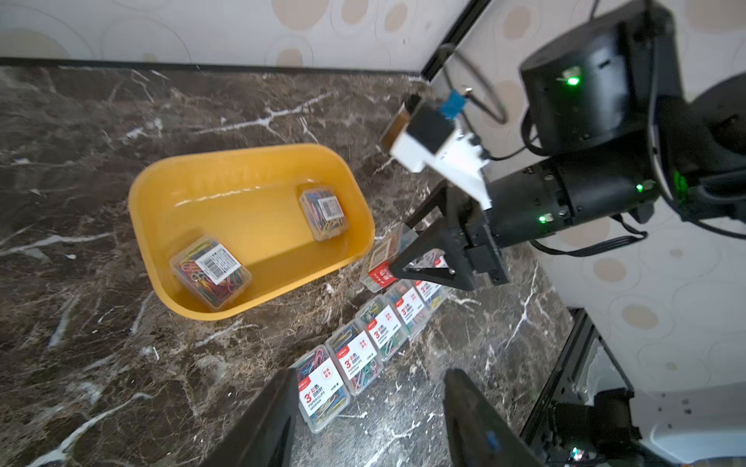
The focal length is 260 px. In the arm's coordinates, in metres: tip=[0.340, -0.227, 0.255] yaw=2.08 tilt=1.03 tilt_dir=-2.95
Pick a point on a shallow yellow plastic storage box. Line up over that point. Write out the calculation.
Shallow yellow plastic storage box: pixel (226, 195)
Going straight down, the gripper lands at: (266, 379)
Error right in the picture ≈ -0.085 m
Error up in the picture ≈ 0.197 m
Picture right, in the arm's axes = (cos(yaw), sin(yaw)) = (cos(2.08), sin(2.08)) = (-0.487, 0.873)
Picture up, in the arm's axes = (-sin(yaw), cos(yaw)) = (-0.873, -0.487)
Move = error right × picture right + error up × picture up = -0.085 × (-0.487, 0.873) + 0.197 × (-0.873, -0.487) = (-0.131, -0.170) m
Target = tip + move = (0.340, -0.227) + (-0.131, -0.170) = (0.209, -0.397) m
Length of the move = √((-0.131)² + (-0.170)²) = 0.215 m
Already lined up (within 0.02 m)? 0.215 ≥ 0.02, so no
